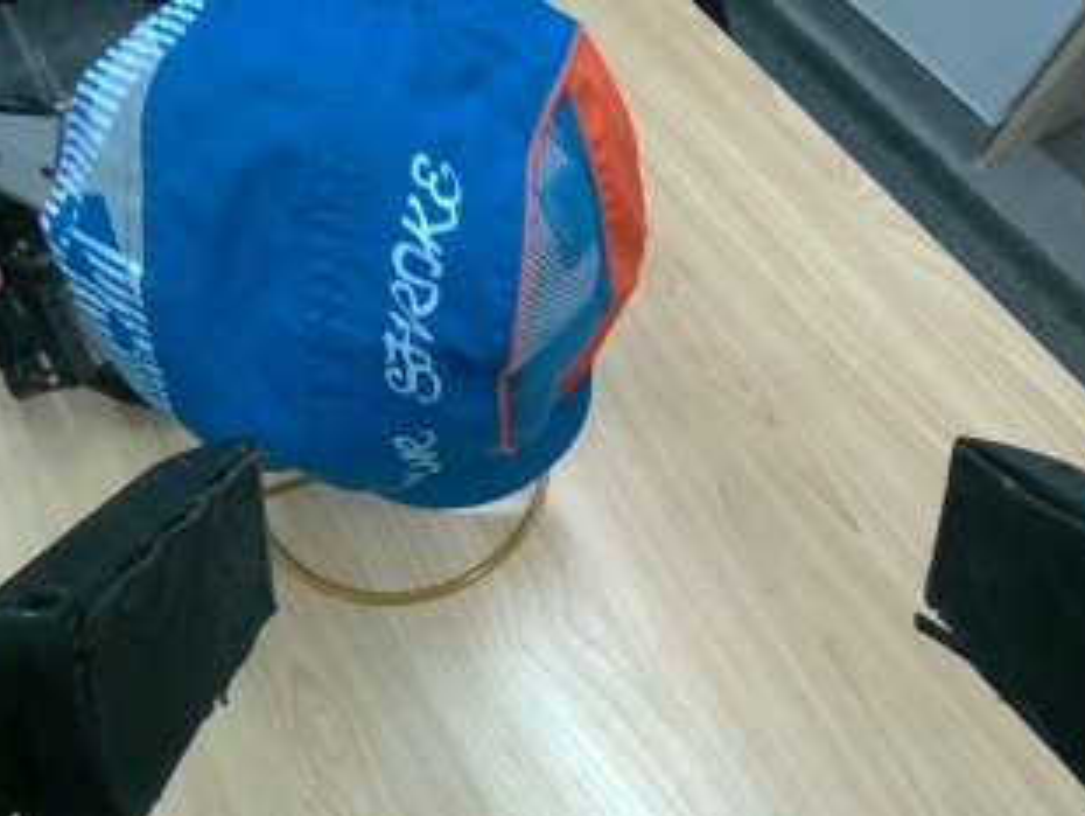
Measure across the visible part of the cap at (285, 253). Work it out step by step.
Real span: about 16.1 cm
Opposite edges: (54, 253), (642, 253)
Span in the image = 642 - 54 = 588 px
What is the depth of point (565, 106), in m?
0.19
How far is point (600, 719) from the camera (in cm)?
34.5
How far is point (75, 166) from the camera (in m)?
0.20
